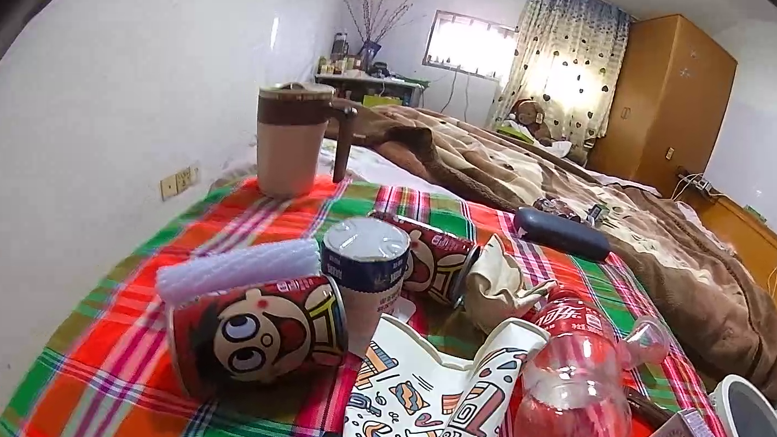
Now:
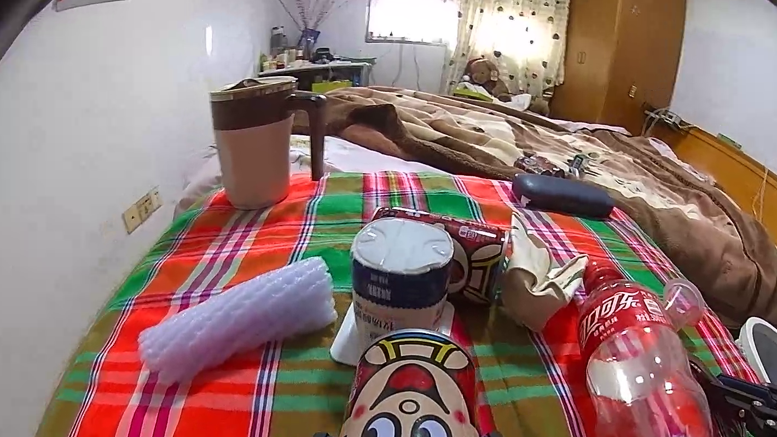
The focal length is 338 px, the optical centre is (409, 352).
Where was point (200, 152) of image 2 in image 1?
[244, 140]
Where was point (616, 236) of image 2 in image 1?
[604, 277]
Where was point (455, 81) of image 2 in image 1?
[501, 117]
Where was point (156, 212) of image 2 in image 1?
[193, 187]
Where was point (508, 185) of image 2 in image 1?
[511, 216]
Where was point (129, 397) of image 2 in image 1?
[136, 319]
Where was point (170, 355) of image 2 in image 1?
[178, 289]
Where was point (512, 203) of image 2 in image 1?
[509, 233]
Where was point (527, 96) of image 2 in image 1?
[568, 143]
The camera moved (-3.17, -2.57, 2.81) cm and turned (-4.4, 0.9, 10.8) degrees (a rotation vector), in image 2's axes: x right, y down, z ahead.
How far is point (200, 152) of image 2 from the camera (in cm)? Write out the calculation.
In image 1: (244, 140)
Lens distortion: too large to triangulate
Estimated depth ≈ 115.7 cm
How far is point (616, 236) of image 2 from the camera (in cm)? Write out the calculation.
In image 1: (604, 277)
Lens distortion: too large to triangulate
Estimated depth ≈ 31.9 cm
